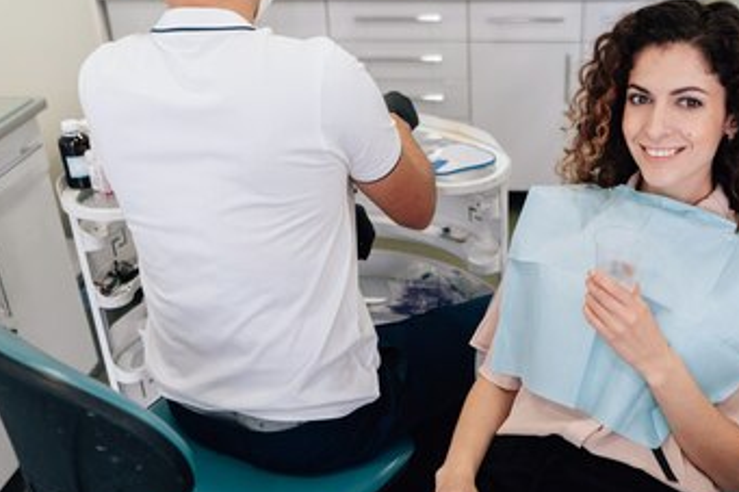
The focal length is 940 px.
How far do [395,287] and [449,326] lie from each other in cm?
51

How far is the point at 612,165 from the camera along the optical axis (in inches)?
60.8

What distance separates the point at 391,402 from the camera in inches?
61.0

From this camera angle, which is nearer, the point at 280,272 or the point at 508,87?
the point at 280,272

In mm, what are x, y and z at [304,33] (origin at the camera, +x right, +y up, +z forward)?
(-236, 792, 3605)

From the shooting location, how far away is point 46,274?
8.36 feet

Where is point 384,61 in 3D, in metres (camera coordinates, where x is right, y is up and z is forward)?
(0.06, 0.69, 3.61)

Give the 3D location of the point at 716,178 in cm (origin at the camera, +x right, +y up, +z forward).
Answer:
(54, 11, 143)

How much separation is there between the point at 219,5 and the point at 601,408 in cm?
81

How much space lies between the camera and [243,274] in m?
1.38

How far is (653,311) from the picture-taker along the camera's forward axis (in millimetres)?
1322

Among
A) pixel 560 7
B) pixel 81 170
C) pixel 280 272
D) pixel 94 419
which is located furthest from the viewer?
pixel 560 7

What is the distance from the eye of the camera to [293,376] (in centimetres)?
144

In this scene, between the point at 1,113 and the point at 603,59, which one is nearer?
the point at 603,59

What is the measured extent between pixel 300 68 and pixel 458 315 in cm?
67

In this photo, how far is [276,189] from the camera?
4.39 ft

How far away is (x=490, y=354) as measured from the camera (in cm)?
149

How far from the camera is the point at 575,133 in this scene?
5.25ft

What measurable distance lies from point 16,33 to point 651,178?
7.40ft

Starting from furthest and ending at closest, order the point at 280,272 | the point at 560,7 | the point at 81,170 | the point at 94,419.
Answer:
the point at 560,7 > the point at 81,170 > the point at 280,272 > the point at 94,419

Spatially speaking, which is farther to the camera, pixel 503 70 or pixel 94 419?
pixel 503 70

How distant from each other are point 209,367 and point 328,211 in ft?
1.03

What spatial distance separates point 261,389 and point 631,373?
1.83ft
